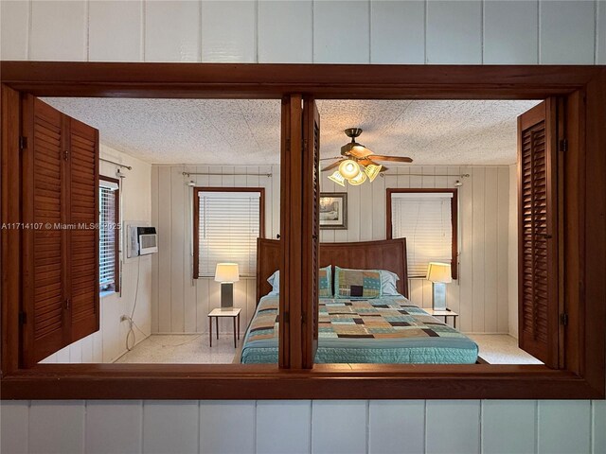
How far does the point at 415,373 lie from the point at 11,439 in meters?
1.45

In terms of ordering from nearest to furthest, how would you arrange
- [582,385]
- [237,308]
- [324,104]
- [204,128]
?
[582,385]
[324,104]
[204,128]
[237,308]

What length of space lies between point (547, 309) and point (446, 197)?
3.47 metres

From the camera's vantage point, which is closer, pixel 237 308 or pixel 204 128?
pixel 204 128

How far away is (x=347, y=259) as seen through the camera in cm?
437

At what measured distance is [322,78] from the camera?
3.84 feet

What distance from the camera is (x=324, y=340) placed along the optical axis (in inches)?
91.7

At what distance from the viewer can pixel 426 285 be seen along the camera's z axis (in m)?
4.52

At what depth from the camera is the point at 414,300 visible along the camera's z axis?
4.50 meters

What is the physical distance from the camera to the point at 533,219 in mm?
1357

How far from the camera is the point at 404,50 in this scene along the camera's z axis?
1188 millimetres

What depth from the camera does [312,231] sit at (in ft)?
4.09

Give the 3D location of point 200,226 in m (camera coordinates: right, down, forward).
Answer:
(-1.36, -0.01, 4.46)

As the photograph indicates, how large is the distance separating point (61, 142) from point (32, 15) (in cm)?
45

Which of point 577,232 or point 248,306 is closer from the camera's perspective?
point 577,232

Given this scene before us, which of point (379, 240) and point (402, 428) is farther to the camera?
point (379, 240)

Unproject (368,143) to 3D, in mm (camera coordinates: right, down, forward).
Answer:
(661, -842, 3379)

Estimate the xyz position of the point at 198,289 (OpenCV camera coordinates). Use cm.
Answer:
(-139, 84, 446)

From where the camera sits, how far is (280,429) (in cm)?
118

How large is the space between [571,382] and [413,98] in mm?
1151

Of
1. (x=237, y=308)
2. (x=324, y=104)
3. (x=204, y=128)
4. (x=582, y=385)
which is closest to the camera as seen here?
(x=582, y=385)

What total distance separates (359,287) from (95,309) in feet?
9.28

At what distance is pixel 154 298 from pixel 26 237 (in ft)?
11.4
